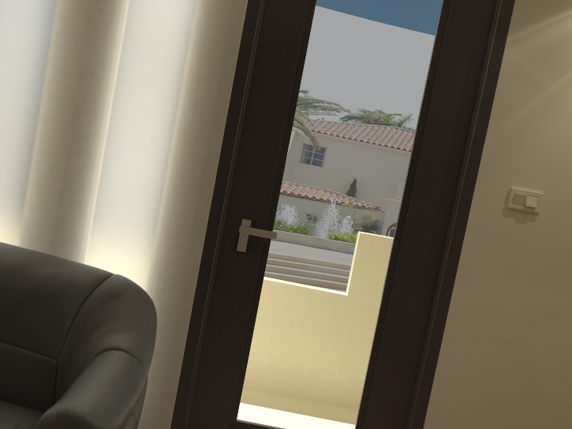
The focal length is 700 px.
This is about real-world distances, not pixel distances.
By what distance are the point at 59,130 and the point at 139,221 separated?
18.8 inches

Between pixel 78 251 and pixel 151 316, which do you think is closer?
pixel 151 316

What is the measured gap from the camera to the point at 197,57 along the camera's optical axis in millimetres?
2733

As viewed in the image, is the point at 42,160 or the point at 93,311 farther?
the point at 42,160

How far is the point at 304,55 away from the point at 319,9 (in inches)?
7.6

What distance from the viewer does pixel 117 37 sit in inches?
107

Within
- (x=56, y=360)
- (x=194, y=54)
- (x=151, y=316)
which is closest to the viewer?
(x=56, y=360)

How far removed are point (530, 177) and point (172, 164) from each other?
1407 mm

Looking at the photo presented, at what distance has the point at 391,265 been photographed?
9.33 ft

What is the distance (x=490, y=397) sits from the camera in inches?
112

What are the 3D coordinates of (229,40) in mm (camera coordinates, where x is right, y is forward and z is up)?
(-219, 2731, 676)

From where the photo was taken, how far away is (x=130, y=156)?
2753mm

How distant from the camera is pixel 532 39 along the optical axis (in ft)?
9.06

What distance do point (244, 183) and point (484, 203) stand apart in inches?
37.4

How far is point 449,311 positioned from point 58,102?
1.76 meters

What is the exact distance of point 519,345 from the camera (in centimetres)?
283

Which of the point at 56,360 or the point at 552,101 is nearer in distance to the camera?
the point at 56,360

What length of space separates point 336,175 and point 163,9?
3.08 feet

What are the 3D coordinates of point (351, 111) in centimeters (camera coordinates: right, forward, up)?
(26, 283, 41)

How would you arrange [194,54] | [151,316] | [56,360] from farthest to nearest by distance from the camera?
1. [194,54]
2. [151,316]
3. [56,360]

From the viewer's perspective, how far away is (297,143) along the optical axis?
9.29 feet

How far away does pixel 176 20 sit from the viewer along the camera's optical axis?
2725mm

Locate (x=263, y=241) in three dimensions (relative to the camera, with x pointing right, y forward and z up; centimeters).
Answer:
(-9, 283, -11)
